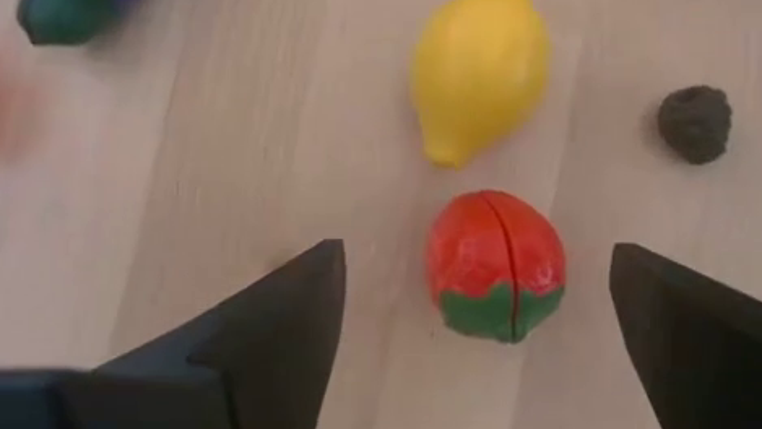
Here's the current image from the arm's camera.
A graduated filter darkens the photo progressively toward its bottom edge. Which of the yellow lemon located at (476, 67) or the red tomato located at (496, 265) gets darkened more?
the red tomato
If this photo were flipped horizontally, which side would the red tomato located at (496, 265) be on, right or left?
left
